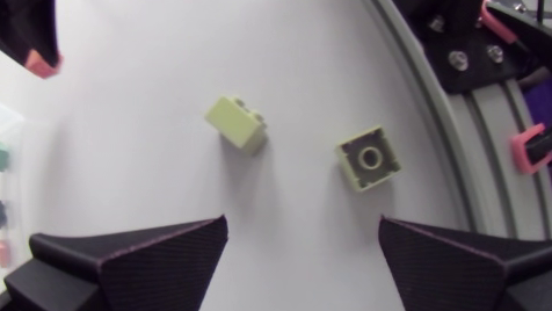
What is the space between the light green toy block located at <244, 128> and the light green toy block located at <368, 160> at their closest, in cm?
4.4
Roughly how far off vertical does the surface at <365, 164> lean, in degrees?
84
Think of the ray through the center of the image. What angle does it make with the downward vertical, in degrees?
11
